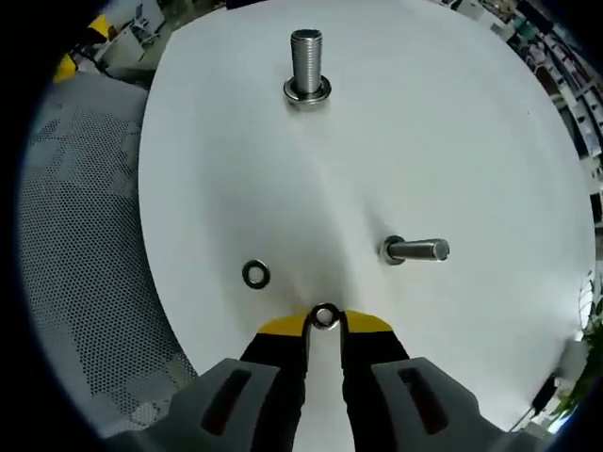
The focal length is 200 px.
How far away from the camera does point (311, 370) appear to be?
12.0cm

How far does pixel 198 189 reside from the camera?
13.4 cm

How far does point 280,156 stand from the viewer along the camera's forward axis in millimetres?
137

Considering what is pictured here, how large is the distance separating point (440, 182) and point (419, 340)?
12.8cm

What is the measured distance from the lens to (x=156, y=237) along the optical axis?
130mm

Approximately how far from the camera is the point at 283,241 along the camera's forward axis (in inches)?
5.14

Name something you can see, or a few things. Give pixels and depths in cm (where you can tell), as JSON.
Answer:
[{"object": "mesh chair", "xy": [85, 282]}, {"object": "threaded stud", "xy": [306, 64], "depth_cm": 9.7}, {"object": "bolt", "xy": [415, 251], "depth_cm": 8.7}, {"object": "white table", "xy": [451, 141], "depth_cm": 14.1}, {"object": "small steel washer", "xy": [325, 316], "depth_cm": 12.5}]

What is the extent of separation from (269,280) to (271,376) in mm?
80

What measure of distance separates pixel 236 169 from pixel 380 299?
0.140 metres

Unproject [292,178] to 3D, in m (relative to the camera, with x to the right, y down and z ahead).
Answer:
(-0.015, -0.034, 0.135)

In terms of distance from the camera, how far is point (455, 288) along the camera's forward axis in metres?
0.127

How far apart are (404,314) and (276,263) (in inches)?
3.91

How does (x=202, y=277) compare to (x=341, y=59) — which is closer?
(x=202, y=277)

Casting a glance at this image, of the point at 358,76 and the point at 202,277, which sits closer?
the point at 202,277

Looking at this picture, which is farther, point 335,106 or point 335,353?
point 335,106

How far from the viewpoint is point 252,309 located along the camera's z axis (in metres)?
0.125

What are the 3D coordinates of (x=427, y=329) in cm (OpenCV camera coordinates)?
(8.9, 8.1, 12.4)

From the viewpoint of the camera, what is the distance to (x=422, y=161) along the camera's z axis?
13.8 centimetres
